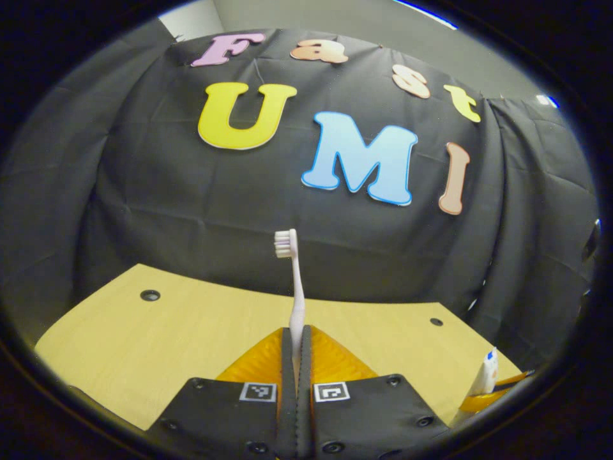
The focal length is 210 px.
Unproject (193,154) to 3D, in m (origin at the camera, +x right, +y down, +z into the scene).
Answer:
(-0.391, -0.304, 0.593)

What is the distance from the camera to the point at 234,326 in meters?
0.409

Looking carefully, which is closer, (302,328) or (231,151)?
(302,328)

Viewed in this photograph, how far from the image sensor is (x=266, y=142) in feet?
2.022

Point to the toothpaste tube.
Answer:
(485, 373)

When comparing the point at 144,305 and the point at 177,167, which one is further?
the point at 177,167

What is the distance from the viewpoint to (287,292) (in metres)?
0.698

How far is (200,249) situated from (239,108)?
596 mm

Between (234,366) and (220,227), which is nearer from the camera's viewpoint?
(234,366)

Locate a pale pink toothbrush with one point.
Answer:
[296, 287]

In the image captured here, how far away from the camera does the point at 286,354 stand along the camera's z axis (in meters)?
0.090

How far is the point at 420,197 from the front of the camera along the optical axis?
691 mm

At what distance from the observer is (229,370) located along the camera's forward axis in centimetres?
7.0

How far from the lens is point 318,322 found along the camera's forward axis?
48.4 cm

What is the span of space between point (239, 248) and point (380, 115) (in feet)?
2.470

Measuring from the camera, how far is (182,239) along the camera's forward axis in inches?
24.82

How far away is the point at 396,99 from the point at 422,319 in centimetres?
93.1

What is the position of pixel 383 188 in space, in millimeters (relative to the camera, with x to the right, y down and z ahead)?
(269, -162, 663)

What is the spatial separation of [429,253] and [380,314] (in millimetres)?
381
